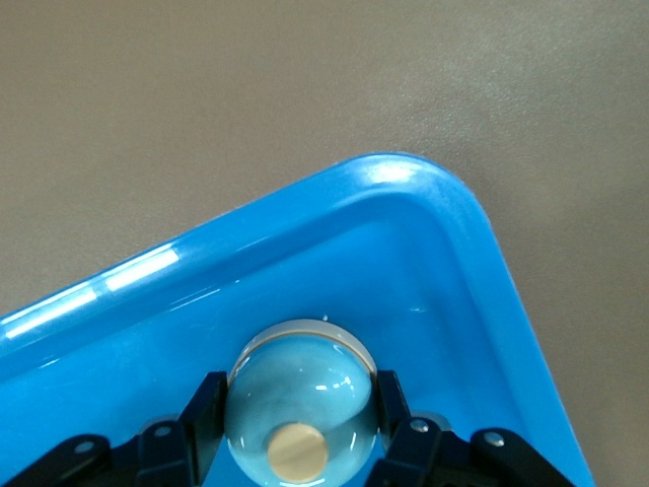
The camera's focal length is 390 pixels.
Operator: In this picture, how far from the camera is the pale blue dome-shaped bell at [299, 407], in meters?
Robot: The depth is 0.129m.
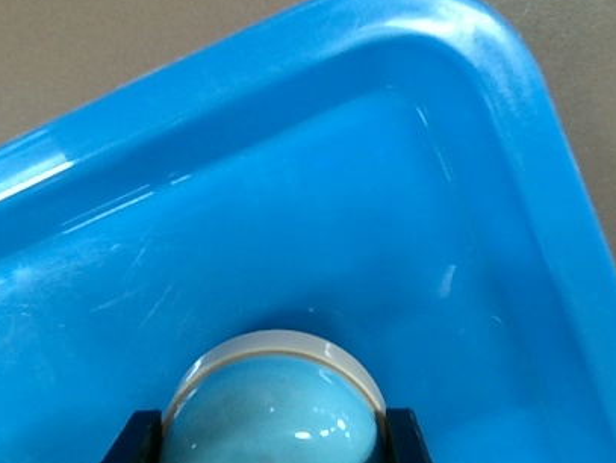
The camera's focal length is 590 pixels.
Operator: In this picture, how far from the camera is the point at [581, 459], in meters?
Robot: The depth is 0.170m.
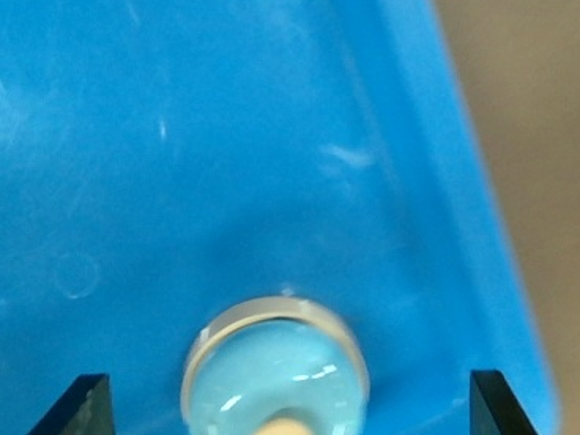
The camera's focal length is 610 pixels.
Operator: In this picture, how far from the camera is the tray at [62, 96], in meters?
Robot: The depth is 0.198m.
